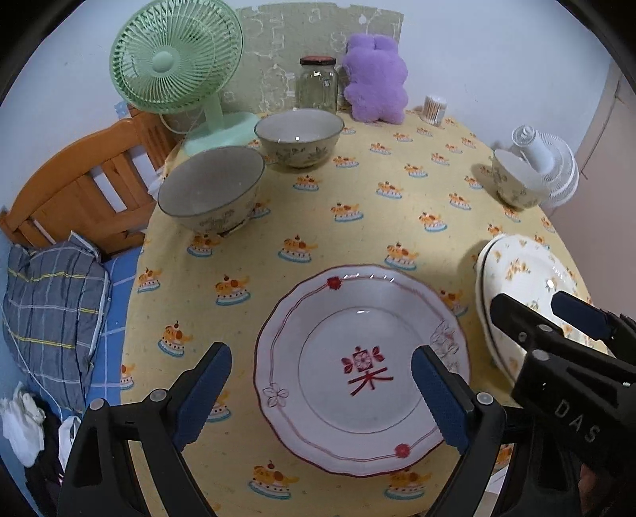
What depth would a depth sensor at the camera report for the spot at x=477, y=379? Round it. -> Approx. 19 centimetres
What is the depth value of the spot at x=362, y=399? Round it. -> Approx. 19 centimetres
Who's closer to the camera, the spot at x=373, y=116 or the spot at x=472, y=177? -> The spot at x=472, y=177
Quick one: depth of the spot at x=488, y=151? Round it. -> Approx. 43 centimetres
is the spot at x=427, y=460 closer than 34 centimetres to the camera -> Yes
